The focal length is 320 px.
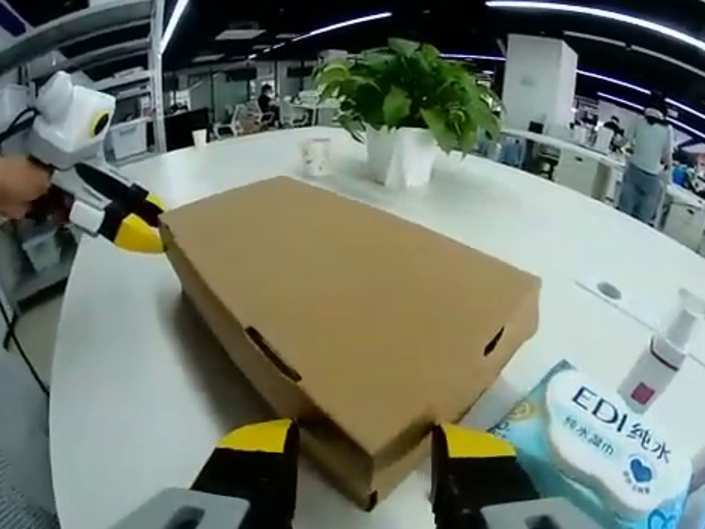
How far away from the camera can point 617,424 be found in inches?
4.09

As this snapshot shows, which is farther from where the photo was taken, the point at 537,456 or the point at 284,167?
the point at 284,167

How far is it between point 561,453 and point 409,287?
0.11 meters

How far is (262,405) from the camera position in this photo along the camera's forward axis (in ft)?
0.66

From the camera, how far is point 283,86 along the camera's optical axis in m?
5.75

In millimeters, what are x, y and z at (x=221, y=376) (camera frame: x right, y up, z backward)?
(-101, -85, -219)

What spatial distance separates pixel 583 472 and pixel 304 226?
217 mm

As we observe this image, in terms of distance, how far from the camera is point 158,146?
1.65 m

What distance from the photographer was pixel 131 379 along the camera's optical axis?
8.03 inches

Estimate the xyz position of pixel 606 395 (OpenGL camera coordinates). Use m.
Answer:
(0.142, -0.073, -0.124)

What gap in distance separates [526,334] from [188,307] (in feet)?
0.97

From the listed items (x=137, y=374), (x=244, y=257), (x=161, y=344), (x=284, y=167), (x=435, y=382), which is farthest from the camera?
(x=284, y=167)

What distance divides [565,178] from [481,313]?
316.7cm

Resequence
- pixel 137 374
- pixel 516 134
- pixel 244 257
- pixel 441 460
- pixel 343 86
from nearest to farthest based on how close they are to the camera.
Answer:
pixel 441 460
pixel 244 257
pixel 137 374
pixel 343 86
pixel 516 134

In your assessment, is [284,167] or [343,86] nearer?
[343,86]

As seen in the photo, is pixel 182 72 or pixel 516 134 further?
pixel 182 72

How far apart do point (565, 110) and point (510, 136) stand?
2.06 metres

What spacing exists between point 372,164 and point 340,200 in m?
0.44

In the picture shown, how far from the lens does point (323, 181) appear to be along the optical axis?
0.67m

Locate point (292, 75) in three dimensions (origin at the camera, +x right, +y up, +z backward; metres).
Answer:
(-1.288, 3.967, -5.738)

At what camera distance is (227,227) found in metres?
0.22

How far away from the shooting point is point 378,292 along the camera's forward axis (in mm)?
149

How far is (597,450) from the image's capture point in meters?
0.10
